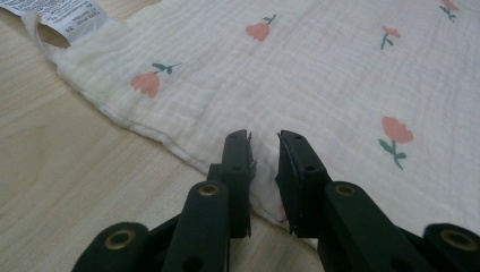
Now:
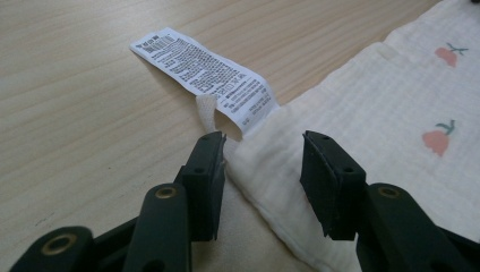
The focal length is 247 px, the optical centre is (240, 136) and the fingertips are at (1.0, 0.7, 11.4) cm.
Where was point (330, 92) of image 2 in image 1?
[167, 7]
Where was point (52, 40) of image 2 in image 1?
out of view
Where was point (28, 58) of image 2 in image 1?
out of view
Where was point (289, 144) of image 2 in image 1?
[121, 47]
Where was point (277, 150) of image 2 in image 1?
[107, 51]
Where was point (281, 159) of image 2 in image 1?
[111, 57]
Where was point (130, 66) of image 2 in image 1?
out of view
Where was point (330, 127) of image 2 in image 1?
[161, 32]
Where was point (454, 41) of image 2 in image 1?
out of view
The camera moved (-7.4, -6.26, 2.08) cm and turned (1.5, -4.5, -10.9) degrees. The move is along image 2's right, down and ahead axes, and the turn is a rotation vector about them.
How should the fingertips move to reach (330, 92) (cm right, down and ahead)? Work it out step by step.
Match in image 1: (167, 7)
Lens distortion: small
Without the rotation = (167, 7) rotated by (-1.5, 4.5, 10.9) degrees = (213, 8)
Disparity in x = 213 - 330 = -117 px
Pixels from centre = 213 - 240 = -27 px
Depth = (focal length · move right - pixels from centre · move ahead) / disparity = (247 · (-7.4) - (-27) · 2.08) / (-117) = (-1827.8 - (-56.16)) / (-117) = -1771.64 / (-117) = 15.1 cm
Right of the camera = (x - centre x) · depth / focal length = (330 - 240) · 15.1 / 247 = 5.5 cm
Down from the camera = (y - centre y) · depth / focal length = (92 - 136) · 15.1 / 247 = -2.7 cm
From the fingertips = (right, down, depth) - fingertips = (5.5, -2.7, 15.1) - (1.0, 0.7, 11.4) = (4.5, -3.4, 3.7) cm
Is that point where the fingertips would close? no
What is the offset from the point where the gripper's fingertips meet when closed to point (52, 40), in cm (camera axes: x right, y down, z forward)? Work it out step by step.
Match in image 1: out of view, so can't triangulate
Depth by eye ≈ 13.9 cm
Right of the camera ≈ -10.7 cm
Down from the camera ≈ -5.5 cm
From the fingertips = (right, down, depth) - fingertips = (-10.7, -5.5, 13.9) - (1.0, 0.7, 11.4) = (-11.7, -6.2, 2.5) cm
Is that point where the fingertips would close? no
